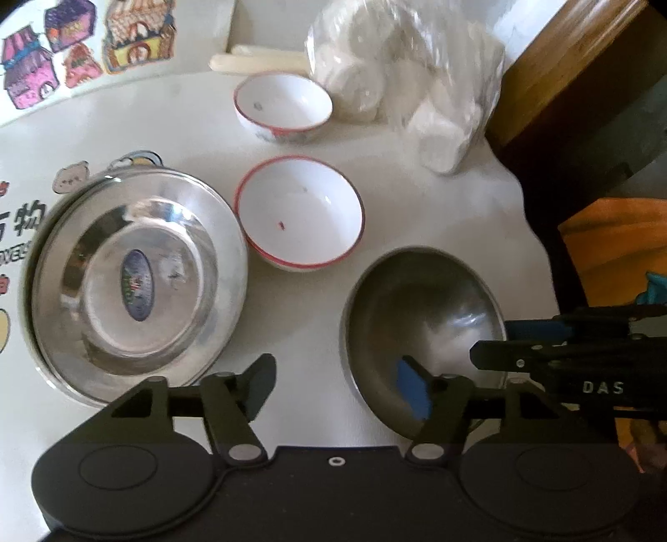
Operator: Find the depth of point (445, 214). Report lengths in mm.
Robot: 296 mm.
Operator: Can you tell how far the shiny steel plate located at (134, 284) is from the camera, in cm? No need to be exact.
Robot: 18 cm.
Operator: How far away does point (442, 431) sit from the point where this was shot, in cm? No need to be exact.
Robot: 7 cm.
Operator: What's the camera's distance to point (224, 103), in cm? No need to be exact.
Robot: 26 cm.
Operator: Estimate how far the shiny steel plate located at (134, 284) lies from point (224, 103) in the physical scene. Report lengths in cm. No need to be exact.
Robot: 20 cm.
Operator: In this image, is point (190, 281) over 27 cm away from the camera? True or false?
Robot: False.
